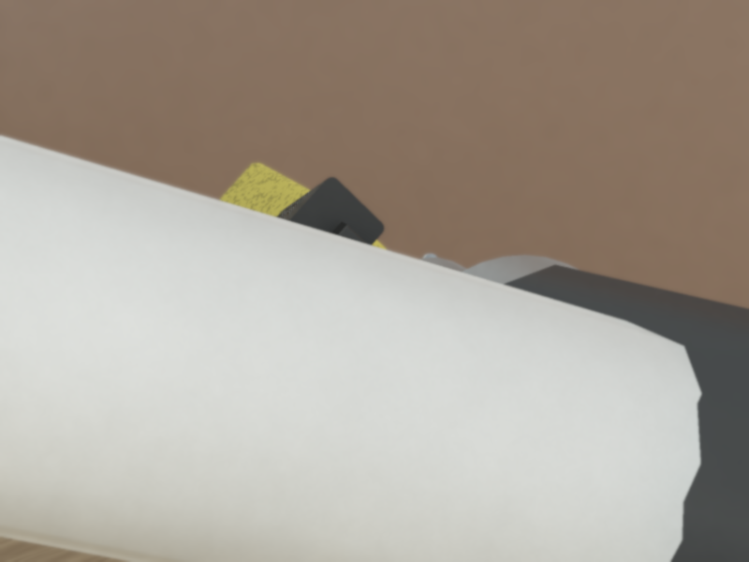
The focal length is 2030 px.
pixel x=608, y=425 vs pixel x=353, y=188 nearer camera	Pixel x=608, y=425
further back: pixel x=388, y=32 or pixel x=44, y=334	Pixel x=388, y=32
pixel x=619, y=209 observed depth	3.12 m
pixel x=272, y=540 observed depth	0.38 m
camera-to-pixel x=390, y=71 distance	3.50 m
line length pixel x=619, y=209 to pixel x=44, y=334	2.81 m
